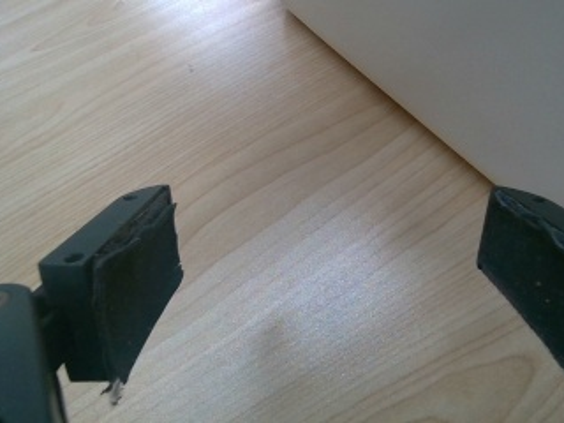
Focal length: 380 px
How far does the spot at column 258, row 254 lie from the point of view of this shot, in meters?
about 0.168 m

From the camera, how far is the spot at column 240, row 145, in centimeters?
about 19.5 cm

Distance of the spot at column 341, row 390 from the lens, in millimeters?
about 139 mm

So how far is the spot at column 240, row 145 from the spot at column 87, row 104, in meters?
about 0.100 m

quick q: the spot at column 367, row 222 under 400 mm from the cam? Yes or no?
yes

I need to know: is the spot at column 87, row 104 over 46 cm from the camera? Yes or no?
no

